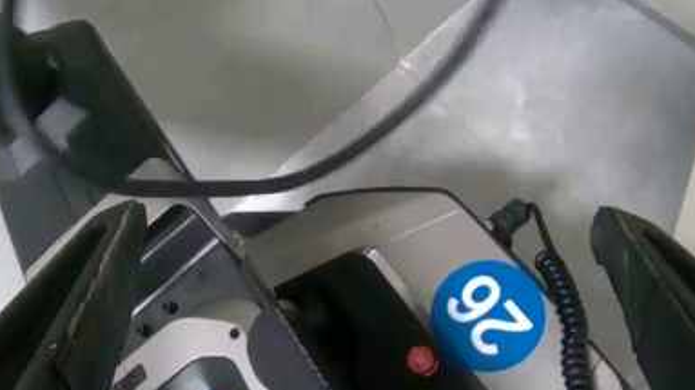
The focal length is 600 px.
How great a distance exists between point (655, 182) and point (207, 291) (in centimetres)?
56.9

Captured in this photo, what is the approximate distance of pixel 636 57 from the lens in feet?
2.53

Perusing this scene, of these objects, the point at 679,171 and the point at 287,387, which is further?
the point at 679,171

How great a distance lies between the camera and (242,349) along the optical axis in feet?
1.44

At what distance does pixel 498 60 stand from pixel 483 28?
0.202 feet

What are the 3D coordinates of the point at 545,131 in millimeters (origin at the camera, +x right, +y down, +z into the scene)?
(269, -85, 825)

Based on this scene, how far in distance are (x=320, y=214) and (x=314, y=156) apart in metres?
0.29

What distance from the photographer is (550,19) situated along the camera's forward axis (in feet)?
2.85

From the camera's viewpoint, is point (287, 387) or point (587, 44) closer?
point (287, 387)

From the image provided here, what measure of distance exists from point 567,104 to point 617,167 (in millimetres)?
113

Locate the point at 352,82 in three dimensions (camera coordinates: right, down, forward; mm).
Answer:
(8, -169, 914)

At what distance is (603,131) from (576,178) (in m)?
0.07

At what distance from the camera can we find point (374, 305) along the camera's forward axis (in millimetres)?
618

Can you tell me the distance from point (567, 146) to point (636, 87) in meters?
0.11

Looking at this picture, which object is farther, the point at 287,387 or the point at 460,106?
the point at 460,106

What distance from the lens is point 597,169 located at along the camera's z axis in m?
0.78

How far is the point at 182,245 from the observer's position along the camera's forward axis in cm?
48.1

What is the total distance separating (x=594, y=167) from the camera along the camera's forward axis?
78.0 cm

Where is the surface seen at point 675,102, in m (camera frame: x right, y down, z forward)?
(0.402, -0.112, 0.746)

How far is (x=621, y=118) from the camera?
78.3 centimetres

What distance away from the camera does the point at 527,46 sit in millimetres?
871
